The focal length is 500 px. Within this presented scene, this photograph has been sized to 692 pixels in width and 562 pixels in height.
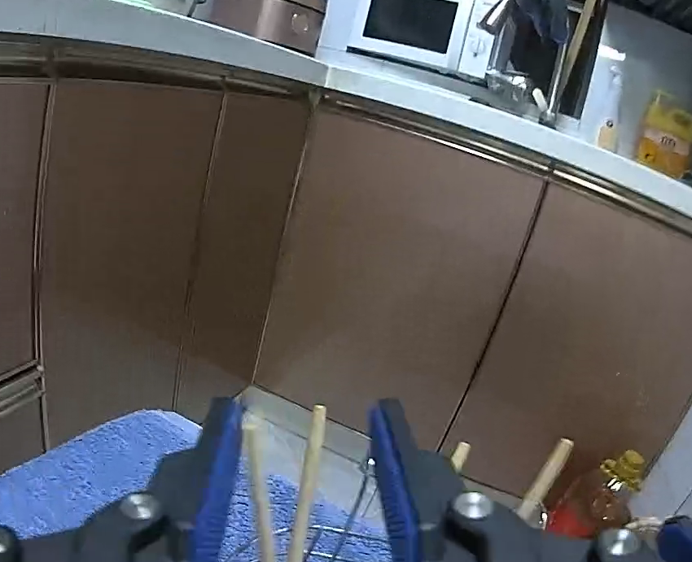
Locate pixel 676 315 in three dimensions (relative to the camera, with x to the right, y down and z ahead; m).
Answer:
(0.614, 0.064, 0.774)

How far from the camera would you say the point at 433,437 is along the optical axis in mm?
1006

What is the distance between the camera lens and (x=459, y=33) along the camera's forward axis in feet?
4.022

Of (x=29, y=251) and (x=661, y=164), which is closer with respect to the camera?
(x=29, y=251)

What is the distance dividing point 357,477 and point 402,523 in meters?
1.032

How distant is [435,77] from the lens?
1322 mm

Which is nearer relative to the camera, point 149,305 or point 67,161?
point 67,161

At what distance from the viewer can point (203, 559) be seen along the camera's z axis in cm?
7.3

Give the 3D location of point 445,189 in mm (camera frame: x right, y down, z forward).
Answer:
(179, -162, 870)

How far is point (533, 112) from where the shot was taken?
116.7 cm

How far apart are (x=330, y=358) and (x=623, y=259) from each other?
0.618 m

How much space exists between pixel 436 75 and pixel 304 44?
0.386m

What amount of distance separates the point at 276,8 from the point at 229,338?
814mm

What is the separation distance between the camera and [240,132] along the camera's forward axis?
703 mm

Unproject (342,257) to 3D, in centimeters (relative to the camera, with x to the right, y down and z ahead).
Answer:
(-0.7, -4.6, 97.0)

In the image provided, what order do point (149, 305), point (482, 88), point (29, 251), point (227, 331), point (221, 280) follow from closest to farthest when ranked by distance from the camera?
point (29, 251) → point (149, 305) → point (221, 280) → point (227, 331) → point (482, 88)

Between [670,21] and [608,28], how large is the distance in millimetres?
200

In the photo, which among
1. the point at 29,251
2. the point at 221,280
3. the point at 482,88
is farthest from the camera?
the point at 482,88

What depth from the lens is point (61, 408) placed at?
0.525m

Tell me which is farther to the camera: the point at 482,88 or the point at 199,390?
the point at 482,88

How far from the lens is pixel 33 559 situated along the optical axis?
0.064 meters

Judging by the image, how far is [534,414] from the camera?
91.4cm

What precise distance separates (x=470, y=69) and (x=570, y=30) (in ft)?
1.020
